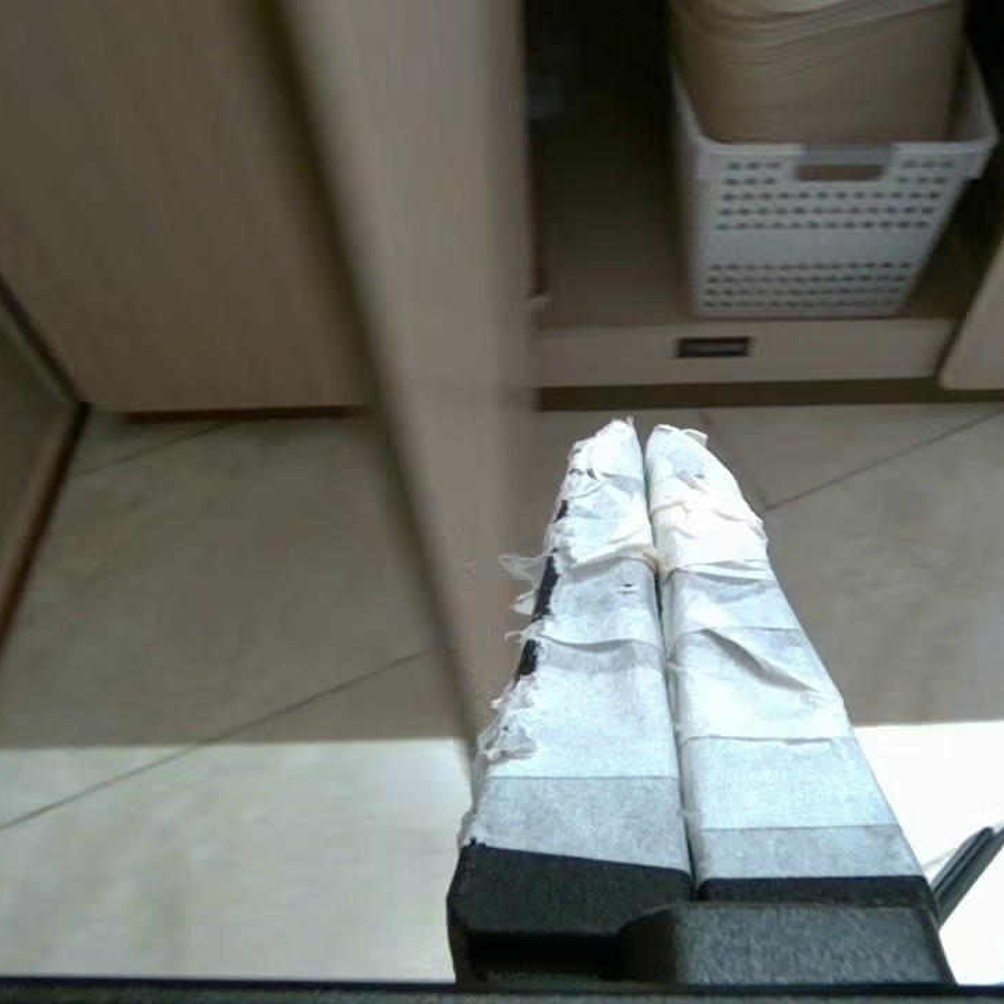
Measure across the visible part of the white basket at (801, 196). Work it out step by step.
Physical size: about 24.3 cm
Endpoints: (684, 207), (965, 183)
Apparent size = sqrt((965 - 684)^2 + (207 - 183)^2) = 282 px
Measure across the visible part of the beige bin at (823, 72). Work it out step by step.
Physical size: about 23.6 cm
Endpoints: (679, 72), (955, 72)
Apparent size = 955 - 679 = 276 px
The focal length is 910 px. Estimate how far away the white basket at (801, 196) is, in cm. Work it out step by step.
Distance from the camera = focal length * physical size / apparent size = 910 * 24.3 / 282 = 78.4 cm
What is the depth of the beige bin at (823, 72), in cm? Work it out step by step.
Distance from the camera = focal length * physical size / apparent size = 910 * 23.6 / 276 = 77.8 cm
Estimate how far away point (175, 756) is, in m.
0.757
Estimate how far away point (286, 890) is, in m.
0.698
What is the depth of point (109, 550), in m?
0.873
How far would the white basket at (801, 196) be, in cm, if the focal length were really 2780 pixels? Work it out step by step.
Distance from the camera = focal length * physical size / apparent size = 2780 * 24.3 / 282 = 239.6 cm
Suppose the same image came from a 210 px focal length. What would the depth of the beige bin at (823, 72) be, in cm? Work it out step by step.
Distance from the camera = focal length * physical size / apparent size = 210 * 23.6 / 276 = 18.0 cm
